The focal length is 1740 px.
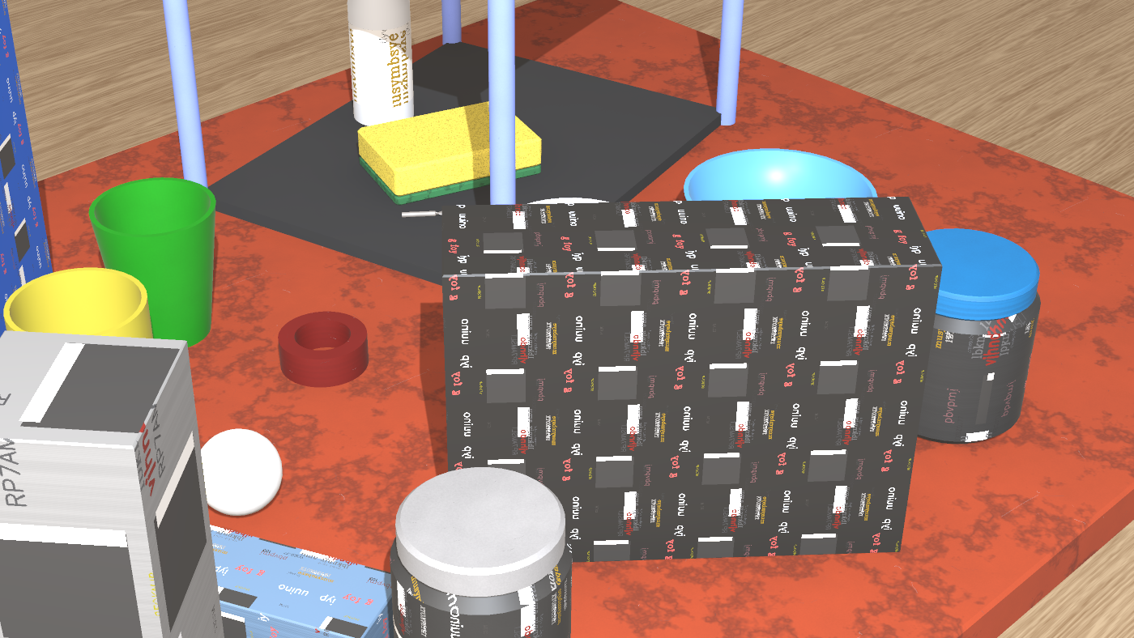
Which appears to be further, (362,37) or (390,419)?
(362,37)

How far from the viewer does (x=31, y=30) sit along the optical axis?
11.480 ft

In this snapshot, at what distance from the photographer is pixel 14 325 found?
889 millimetres

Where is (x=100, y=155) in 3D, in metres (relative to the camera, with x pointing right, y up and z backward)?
(-0.815, 0.286, -3.037)

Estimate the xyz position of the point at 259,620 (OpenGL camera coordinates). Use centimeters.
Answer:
(-13.6, -13.4, -76.9)

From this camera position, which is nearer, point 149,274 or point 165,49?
point 149,274

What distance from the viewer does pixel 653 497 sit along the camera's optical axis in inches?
32.86

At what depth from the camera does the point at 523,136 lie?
3.836 ft

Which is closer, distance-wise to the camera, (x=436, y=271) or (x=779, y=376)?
(x=779, y=376)

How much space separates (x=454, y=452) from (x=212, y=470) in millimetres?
131

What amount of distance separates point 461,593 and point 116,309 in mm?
348

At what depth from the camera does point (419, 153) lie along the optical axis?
1.146 meters

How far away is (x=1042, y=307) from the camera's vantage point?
1061 mm

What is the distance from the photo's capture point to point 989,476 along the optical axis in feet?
3.009

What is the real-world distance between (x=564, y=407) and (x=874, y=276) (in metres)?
0.153

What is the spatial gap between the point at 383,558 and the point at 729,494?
6.81 inches

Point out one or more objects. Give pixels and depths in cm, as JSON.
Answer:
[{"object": "ball", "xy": [240, 471], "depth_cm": 85.6}, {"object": "cup", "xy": [165, 255], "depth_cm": 96.5}]

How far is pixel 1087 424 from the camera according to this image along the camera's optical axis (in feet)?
3.142
